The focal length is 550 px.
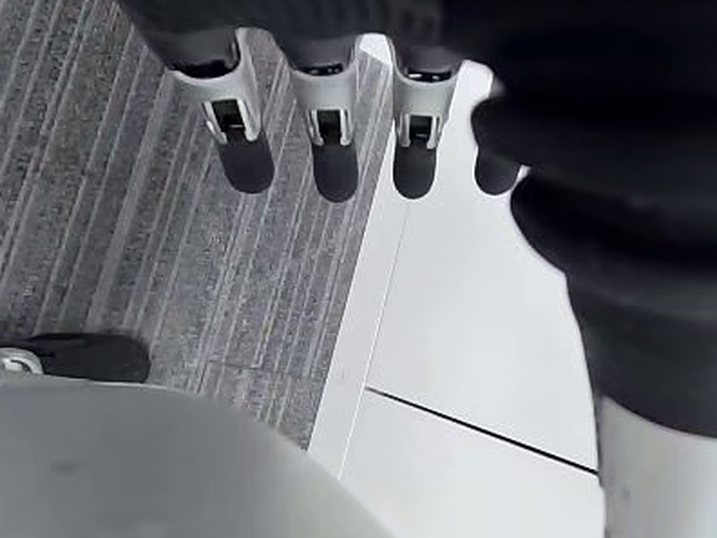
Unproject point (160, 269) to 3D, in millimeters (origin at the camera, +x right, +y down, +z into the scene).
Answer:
(-182, -2, 552)

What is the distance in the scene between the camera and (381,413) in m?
0.66

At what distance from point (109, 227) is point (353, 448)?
0.38 metres

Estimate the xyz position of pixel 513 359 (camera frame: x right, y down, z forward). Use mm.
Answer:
(137, 79, 471)

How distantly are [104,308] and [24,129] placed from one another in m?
0.16

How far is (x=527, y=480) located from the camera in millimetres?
428

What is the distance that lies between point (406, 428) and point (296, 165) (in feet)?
1.01

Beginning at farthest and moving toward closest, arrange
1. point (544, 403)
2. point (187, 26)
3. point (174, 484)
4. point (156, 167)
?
point (156, 167)
point (544, 403)
point (174, 484)
point (187, 26)

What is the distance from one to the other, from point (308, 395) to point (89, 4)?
43.1cm

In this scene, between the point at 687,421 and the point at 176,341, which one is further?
the point at 176,341

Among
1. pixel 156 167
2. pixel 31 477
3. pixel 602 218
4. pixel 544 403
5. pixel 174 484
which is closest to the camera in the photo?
pixel 602 218

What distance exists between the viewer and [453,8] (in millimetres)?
59

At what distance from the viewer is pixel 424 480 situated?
1.826 feet

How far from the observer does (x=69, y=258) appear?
516 millimetres

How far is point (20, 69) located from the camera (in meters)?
0.48

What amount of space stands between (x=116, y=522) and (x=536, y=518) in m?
0.36

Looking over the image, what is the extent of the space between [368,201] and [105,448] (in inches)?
19.78

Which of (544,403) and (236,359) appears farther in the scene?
(236,359)

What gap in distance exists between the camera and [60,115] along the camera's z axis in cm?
49.5

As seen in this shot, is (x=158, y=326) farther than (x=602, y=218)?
Yes

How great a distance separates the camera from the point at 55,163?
1.636ft

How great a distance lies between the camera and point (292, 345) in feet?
2.06

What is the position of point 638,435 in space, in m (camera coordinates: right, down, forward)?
(0.035, 0.021, 0.066)
